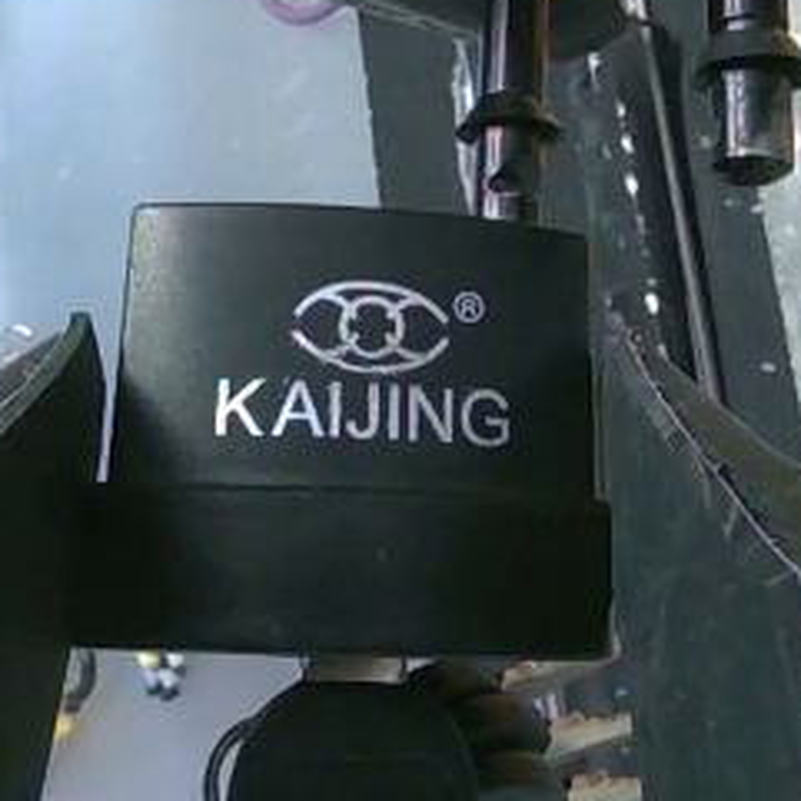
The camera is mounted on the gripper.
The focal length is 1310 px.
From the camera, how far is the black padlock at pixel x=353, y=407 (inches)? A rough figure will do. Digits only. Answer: 5
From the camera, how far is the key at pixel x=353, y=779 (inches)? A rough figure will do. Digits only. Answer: 6
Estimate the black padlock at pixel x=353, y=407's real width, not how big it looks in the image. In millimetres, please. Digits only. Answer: 50
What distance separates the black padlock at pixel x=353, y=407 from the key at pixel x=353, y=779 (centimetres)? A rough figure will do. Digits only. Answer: 4
